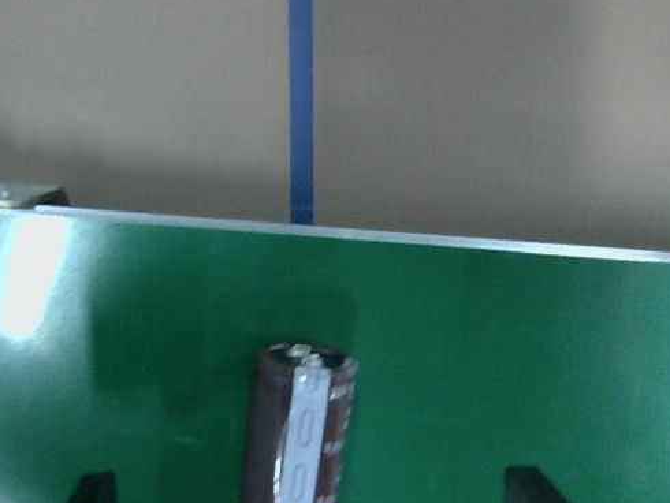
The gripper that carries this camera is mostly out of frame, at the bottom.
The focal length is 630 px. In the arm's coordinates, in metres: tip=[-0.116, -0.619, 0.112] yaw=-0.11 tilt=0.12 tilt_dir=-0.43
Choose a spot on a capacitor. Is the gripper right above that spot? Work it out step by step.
Capacitor: pixel (304, 387)
Where the gripper would land: (286, 437)
Gap right in the picture: about 0.004 m
Gap up in the picture: about 0.016 m
Picture right, in the arm's axes = (cos(yaw), sin(yaw)) = (cos(-0.11), sin(-0.11)) = (0.994, -0.110)
Picture up, in the arm's axes = (-sin(yaw), cos(yaw)) = (0.110, 0.994)
Move = gap right * picture right + gap up * picture up = 0.004 * (0.994, -0.110) + 0.016 * (0.110, 0.994) = (0.006, 0.015) m
Target = tip + move = (-0.116, -0.619) + (0.006, 0.015) = (-0.110, -0.604) m
Distance to move = sqrt(0.006^2 + 0.015^2) = 0.016 m
Lined up (within 0.02 m)? 0.016 < 0.02, so yes
